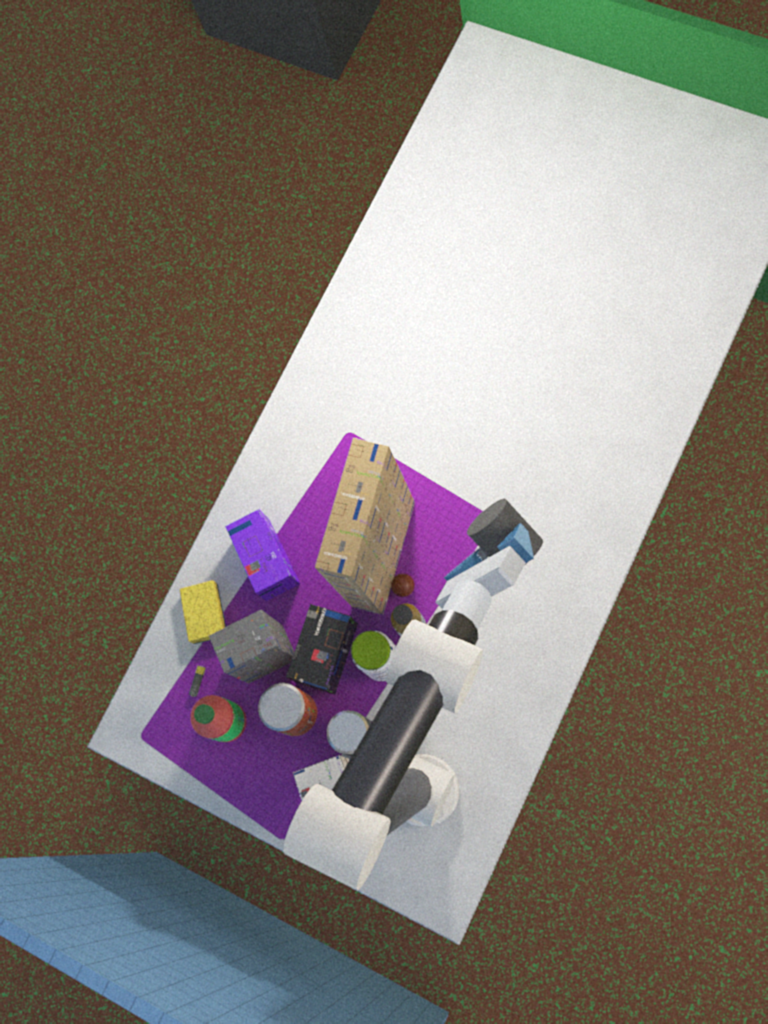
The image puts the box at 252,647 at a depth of 1.87 m.
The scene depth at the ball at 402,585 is 1.98 m.
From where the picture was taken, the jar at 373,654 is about 1.86 m away.
